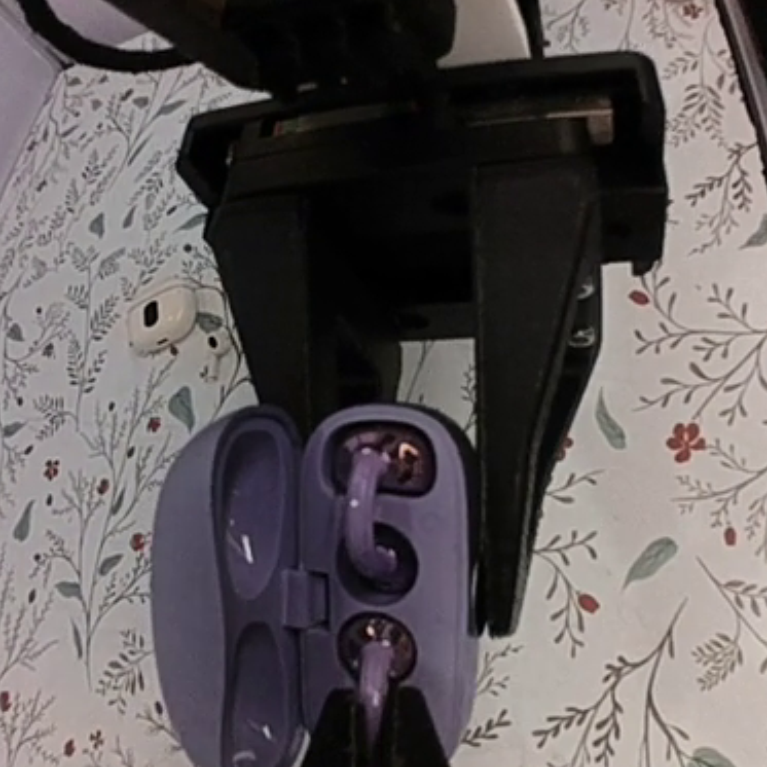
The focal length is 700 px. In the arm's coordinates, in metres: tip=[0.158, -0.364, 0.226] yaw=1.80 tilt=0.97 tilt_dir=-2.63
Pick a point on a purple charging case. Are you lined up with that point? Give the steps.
Purple charging case: at (258, 587)
Going straight down, the gripper lands at: (570, 691)
Error right in the image ≈ -0.017 m
Error up in the image ≈ 0.019 m
Image right, in the arm's axes = (cos(yaw), sin(yaw)) = (cos(1.80), sin(1.80)) = (-0.227, 0.974)
Image up, in the arm's axes = (-sin(yaw), cos(yaw)) = (-0.974, -0.227)
Move = error right × image right + error up × image up = -0.017 × (-0.227, 0.974) + 0.019 × (-0.974, -0.227) = (-0.015, -0.021) m
New position = tip + move = (0.158, -0.364) + (-0.015, -0.021) = (0.143, -0.385) m
Length of the move = √((-0.015)² + (-0.021)²) = 0.026 m
Lined up (within 0.02 m)? 0.026 ≥ 0.02, so no
